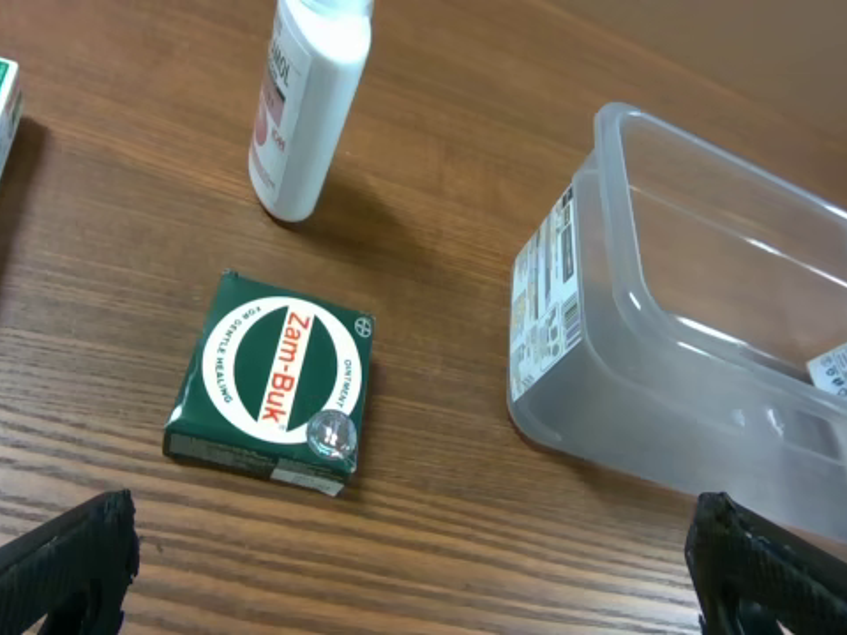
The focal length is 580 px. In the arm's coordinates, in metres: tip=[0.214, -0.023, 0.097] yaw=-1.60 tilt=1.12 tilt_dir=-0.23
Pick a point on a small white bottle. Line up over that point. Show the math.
Small white bottle: at (302, 76)
Going straight down, the gripper lands at: (279, 616)
Offset right in the image ≈ -0.031 m, after correcting for the viewing angle (in raw pixels, the point is right of the landing spot)
Offset up in the image ≈ 0.164 m
Image right, in the arm's axes = (cos(yaw), sin(yaw)) = (cos(-1.60), sin(-1.60)) = (-0.029, -1.000)
Image up, in the arm's axes = (-sin(yaw), cos(yaw)) = (1.000, -0.029)
Move = offset right * image right + offset up * image up = -0.031 * (-0.029, -1.000) + 0.164 * (1.000, -0.029) = (0.165, 0.026) m
Target = tip + move = (0.214, -0.023) + (0.165, 0.026) = (0.379, 0.003) m
Distance to move = sqrt(0.165^2 + 0.026^2) = 0.167 m
Already lined up (within 0.02 m)? 0.167 >= 0.02, so no
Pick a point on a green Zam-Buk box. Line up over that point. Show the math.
Green Zam-Buk box: at (267, 415)
Going straight down, the gripper lands at: (279, 616)
Offset right in the image ≈ -0.017 m
Offset up in the image ≈ 0.056 m
Image right, in the arm's axes = (cos(yaw), sin(yaw)) = (cos(-1.60), sin(-1.60)) = (-0.029, -1.000)
Image up, in the arm's axes = (-sin(yaw), cos(yaw)) = (1.000, -0.029)
Move = offset right * image right + offset up * image up = -0.017 * (-0.029, -1.000) + 0.056 * (1.000, -0.029) = (0.056, 0.015) m
Target = tip + move = (0.214, -0.023) + (0.056, 0.015) = (0.270, -0.008) m
Distance to move = sqrt(0.056^2 + 0.015^2) = 0.058 m
Already lined up (within 0.02 m)? 0.058 >= 0.02, so no
